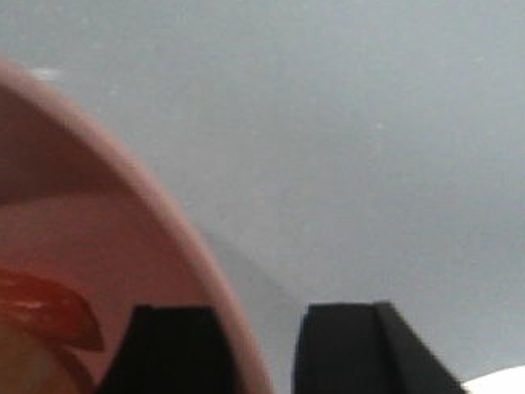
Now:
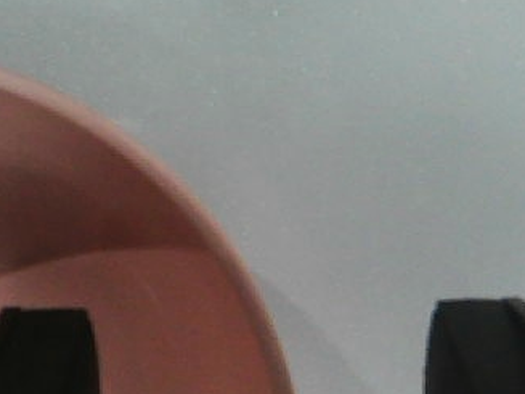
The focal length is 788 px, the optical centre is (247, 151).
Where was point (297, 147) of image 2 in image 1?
[341, 100]
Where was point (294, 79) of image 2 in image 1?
[331, 20]
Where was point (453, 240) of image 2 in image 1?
out of view
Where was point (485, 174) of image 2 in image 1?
out of view
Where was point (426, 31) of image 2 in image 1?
out of view
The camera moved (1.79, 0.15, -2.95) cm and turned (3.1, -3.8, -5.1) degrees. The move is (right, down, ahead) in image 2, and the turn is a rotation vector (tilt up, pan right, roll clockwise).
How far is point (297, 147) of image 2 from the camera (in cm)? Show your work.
Same point in image 1: (341, 100)
Lens distortion: small
Without the rotation = (341, 100) rotated by (-3.1, 3.8, 5.1) degrees = (397, 153)
Disparity in x = 397 - 297 = 100 px
Pixels from centre = 397 - 247 = 150 px
Depth = (focal length × move right - pixels from centre × move ahead) / disparity = (788 × 1.79 - 150 × (-2.95)) / 100 = (1410.52 - (-442.5)) / 100 = 1853.02 / 100 = 18.5 cm
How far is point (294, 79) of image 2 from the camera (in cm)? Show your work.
Same point in image 1: (331, 20)
Lens distortion: small
Without the rotation = (331, 20) rotated by (-3.1, 3.8, 5.1) degrees = (393, 73)
Disparity in x = 393 - 294 = 99 px
Pixels from centre = 393 - 247 = 146 px
Depth = (focal length × move right - pixels from centre × move ahead) / disparity = (788 × 1.79 - 146 × (-2.95)) / 99 = (1410.52 - (-430.7)) / 99 = 1841.22 / 99 = 18.6 cm
